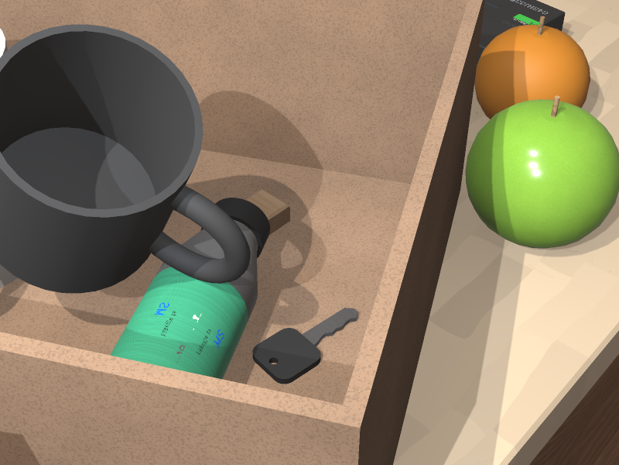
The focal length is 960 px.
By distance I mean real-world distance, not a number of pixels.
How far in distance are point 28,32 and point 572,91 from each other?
0.295m

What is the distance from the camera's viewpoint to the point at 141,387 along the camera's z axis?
0.261 m

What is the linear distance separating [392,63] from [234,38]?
8.1 centimetres

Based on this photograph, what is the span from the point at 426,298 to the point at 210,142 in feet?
0.596

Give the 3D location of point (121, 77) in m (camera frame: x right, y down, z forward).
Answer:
(-0.074, -0.061, 0.380)

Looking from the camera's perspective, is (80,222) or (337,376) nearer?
(80,222)

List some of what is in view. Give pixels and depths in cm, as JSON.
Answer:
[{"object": "mug", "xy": [100, 153], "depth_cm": 41.8}]

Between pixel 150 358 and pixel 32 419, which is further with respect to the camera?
pixel 150 358

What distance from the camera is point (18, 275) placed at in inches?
15.19

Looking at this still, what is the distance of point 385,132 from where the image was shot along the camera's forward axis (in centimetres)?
49.7

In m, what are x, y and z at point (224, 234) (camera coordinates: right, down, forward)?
(-0.031, 0.001, 0.353)

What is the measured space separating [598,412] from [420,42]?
4.117ft

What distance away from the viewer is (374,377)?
10.23 inches

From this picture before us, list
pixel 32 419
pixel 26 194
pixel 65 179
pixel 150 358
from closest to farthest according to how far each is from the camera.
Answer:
1. pixel 32 419
2. pixel 26 194
3. pixel 150 358
4. pixel 65 179

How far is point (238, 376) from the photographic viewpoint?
0.413 m

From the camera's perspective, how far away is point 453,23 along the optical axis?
0.448 m

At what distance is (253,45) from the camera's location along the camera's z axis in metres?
0.485

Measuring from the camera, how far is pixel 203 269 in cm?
38.4
